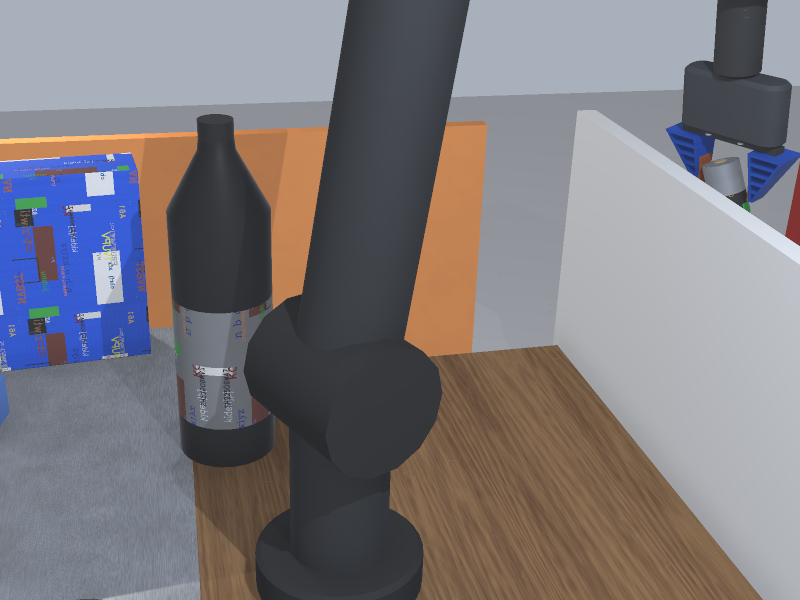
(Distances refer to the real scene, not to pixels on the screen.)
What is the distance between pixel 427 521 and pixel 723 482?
247 millimetres

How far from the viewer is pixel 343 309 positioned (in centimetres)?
71.5

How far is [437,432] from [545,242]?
288.2 cm

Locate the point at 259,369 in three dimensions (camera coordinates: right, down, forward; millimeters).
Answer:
(-99, 49, 764)

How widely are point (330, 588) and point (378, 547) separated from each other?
0.154ft

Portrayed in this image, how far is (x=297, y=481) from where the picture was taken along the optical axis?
30.67 inches

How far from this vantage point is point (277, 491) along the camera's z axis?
0.950 m

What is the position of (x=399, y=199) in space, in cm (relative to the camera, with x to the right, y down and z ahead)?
(0.0, -6.4, 69.3)

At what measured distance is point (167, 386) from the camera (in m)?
1.107

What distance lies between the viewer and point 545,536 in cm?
90.4

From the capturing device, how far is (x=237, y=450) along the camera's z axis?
0.975 metres

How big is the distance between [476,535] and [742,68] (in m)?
0.449

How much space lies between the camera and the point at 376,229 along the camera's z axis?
0.696 m

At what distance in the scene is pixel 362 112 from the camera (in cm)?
67.6

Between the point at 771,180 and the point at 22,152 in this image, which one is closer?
the point at 771,180

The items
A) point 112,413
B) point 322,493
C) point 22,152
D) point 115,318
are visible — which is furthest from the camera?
point 22,152

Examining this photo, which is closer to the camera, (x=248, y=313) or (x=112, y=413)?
(x=248, y=313)

